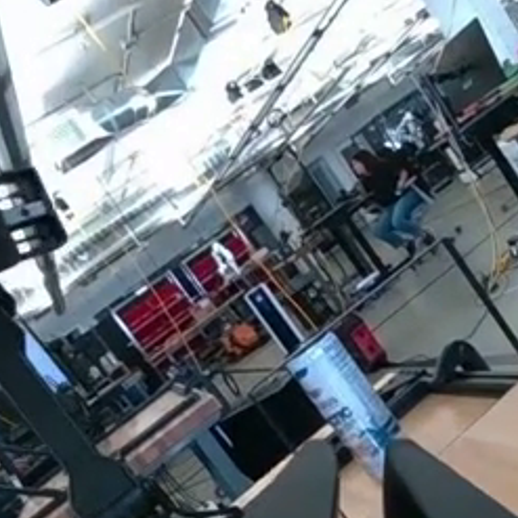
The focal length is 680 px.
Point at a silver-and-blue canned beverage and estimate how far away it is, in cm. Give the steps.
Pixel: (334, 382)
Endpoints: (330, 423), (374, 390)
Apparent size = sqrt((374 - 330)**2 + (423 - 390)**2) = 55 px
Real size ~ 5.4 cm
Depth = focal length * real size / apparent size = 680 * 5.4 / 55 = 66.8 cm
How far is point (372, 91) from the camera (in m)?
4.202
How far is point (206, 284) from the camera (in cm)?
414.1
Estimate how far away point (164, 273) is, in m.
4.108
